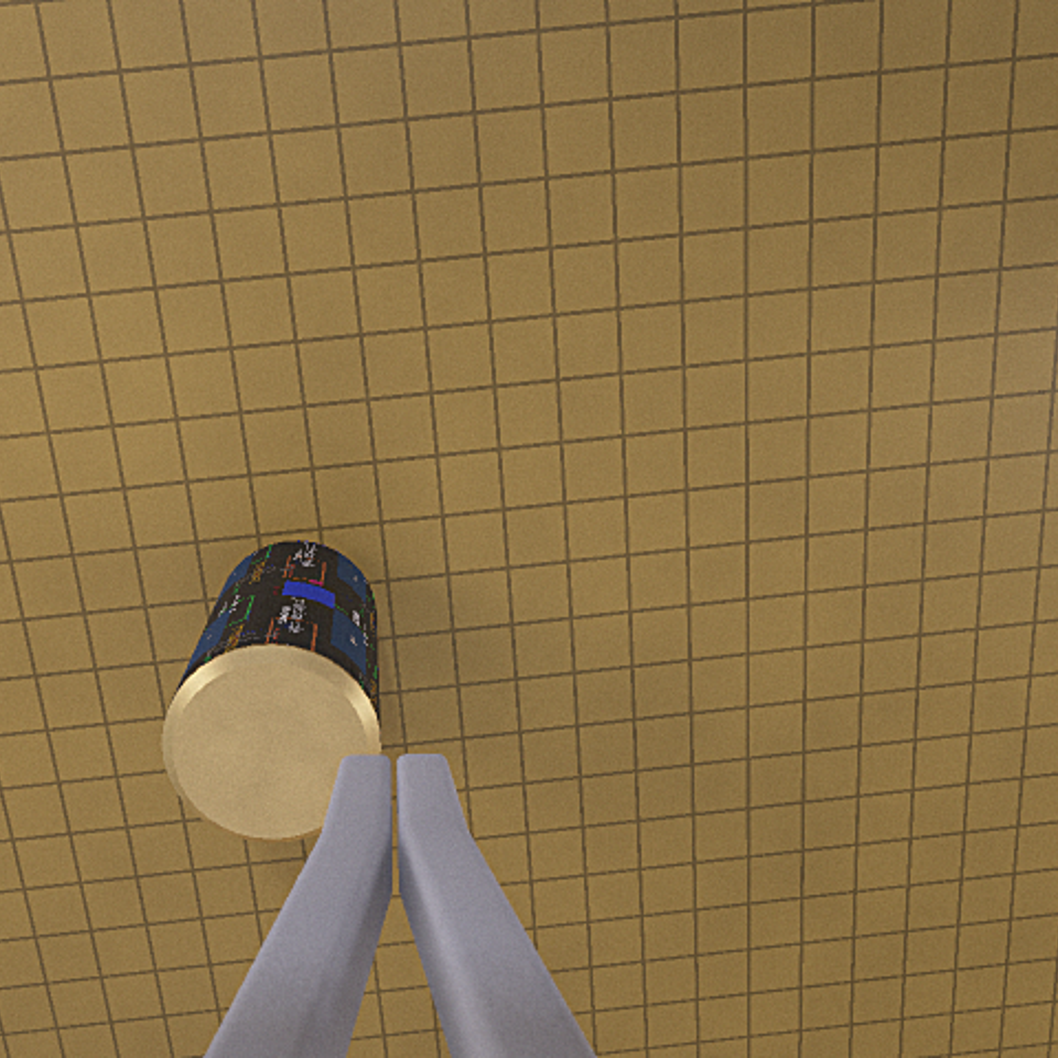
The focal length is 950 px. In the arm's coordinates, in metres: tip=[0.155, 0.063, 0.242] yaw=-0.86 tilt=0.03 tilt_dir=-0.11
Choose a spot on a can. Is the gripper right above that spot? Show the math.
Can: pixel (276, 695)
Where the gripper would land: (376, 487)
Gap right in the image ≈ -0.031 m
Gap up in the image ≈ -0.035 m
Image right, in the arm's axes = (cos(yaw), sin(yaw)) = (cos(-0.86), sin(-0.86)) = (0.652, -0.758)
Image up, in the arm's axes = (-sin(yaw), cos(yaw)) = (0.758, 0.652)
Move = gap right × image right + gap up × image up = -0.031 × (0.652, -0.758) + (-0.035) × (0.758, 0.652) = (-0.047, 0.001) m
Target = tip + move = (0.155, 0.063) + (-0.047, 0.001) = (0.108, 0.064) m
Distance to move = √((-0.047)² + 0.001²) = 0.047 m
Lined up (within 0.02 m)? 0.047 ≥ 0.02, so no
